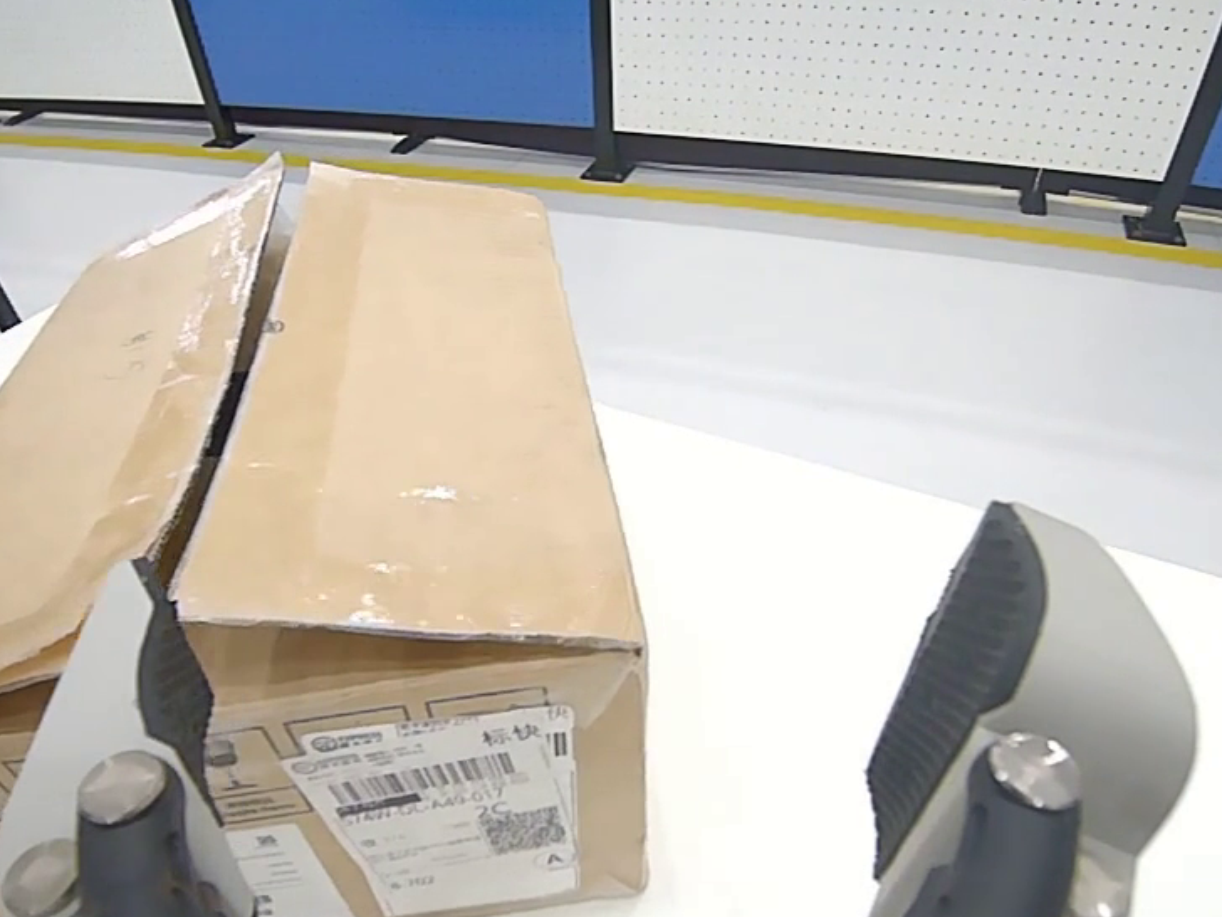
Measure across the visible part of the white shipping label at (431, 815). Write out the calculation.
True size: about 7.7 cm
Opposite edges: (329, 828), (574, 799)
Apparent size = sqrt((574 - 329)^2 + (828 - 799)^2) = 247 px
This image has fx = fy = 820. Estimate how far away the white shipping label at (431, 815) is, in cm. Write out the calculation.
Distance = focal length * true size / apparent size = 820 * 7.7 / 247 = 25.6 cm
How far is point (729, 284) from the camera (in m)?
1.858
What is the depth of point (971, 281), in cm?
181.6
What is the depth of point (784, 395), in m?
1.519
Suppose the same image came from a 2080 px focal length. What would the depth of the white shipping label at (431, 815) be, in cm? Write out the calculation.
Distance = focal length * true size / apparent size = 2080 * 7.7 / 247 = 64.8 cm
